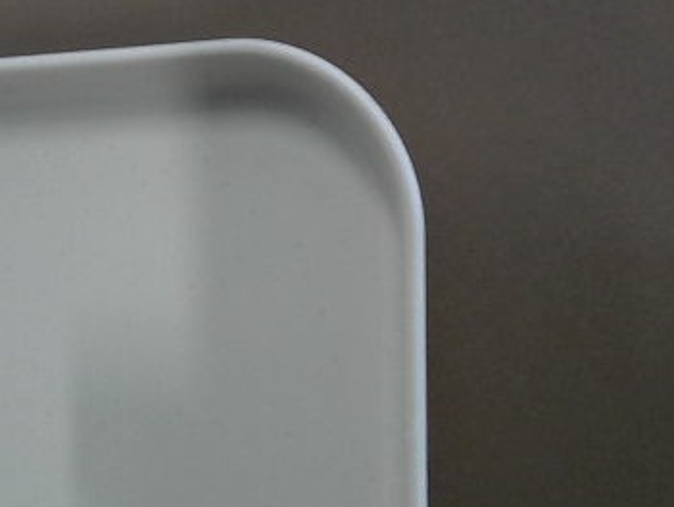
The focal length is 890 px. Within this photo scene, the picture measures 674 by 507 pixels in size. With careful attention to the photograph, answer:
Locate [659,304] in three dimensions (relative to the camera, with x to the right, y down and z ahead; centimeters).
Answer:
(6.0, 0.9, 16.6)

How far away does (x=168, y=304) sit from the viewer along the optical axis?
18.9 cm

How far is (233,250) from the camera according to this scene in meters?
0.186

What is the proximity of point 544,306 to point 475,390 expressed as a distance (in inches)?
0.86

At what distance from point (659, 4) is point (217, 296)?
0.344 feet

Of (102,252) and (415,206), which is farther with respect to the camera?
(102,252)

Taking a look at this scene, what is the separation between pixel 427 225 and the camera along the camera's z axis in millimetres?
181

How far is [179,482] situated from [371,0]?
0.109 metres

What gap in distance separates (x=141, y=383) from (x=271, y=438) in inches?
1.23

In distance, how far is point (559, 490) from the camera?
0.172 m

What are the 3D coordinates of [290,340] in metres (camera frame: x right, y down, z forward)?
(-0.009, 0.018, 0.182)

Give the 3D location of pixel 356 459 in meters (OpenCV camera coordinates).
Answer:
(0.004, 0.041, 0.177)

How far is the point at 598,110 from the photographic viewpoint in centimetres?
17.0

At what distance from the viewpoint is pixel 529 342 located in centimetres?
17.4

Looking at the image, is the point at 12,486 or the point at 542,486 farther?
the point at 12,486

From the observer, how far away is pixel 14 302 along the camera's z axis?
0.652 feet

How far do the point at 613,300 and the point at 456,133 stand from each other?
45 mm

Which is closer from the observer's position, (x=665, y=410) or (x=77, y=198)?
(x=665, y=410)

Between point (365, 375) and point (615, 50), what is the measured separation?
0.261ft

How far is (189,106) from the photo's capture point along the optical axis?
0.189 m

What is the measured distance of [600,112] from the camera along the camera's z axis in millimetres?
170
